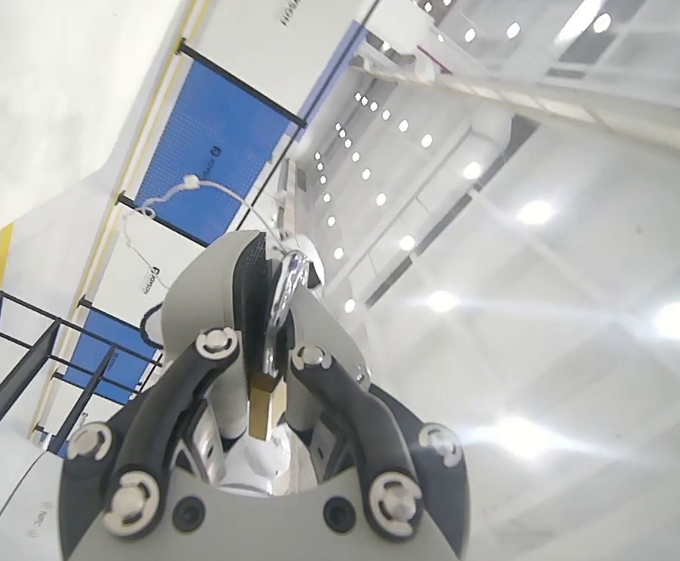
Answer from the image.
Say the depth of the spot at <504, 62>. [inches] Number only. 335.7
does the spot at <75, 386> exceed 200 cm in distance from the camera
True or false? True
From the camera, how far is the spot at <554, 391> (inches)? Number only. 267.5
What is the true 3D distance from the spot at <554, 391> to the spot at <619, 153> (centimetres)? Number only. 422.8
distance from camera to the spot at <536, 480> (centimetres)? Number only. 663.7
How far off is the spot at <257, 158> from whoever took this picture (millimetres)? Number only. 3034
